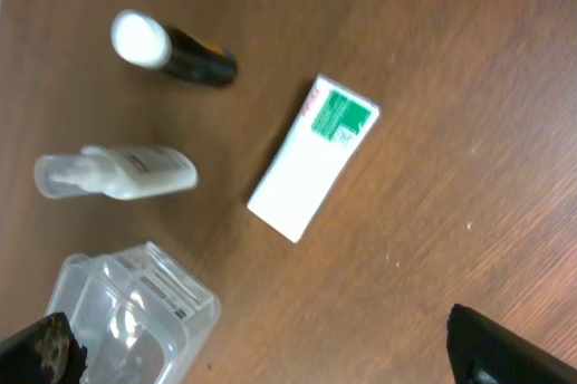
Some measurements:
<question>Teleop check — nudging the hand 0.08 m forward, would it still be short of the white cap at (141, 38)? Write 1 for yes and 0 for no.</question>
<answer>1</answer>
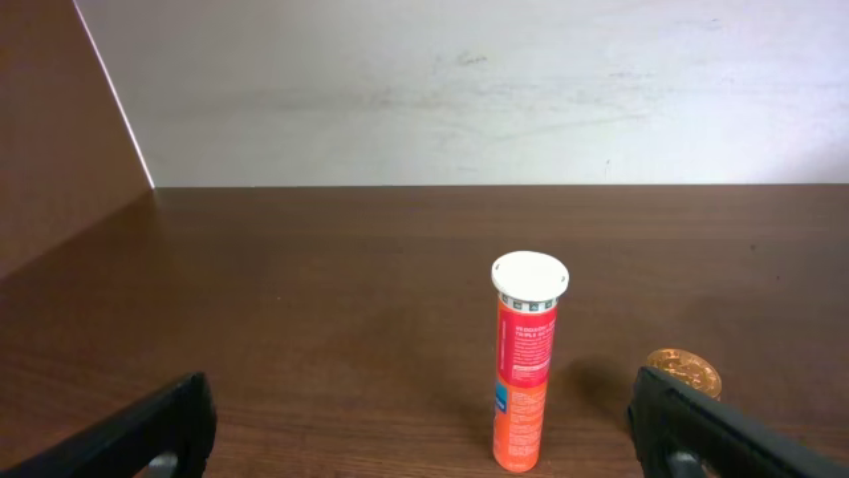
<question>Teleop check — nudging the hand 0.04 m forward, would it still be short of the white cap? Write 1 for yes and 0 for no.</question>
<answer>1</answer>
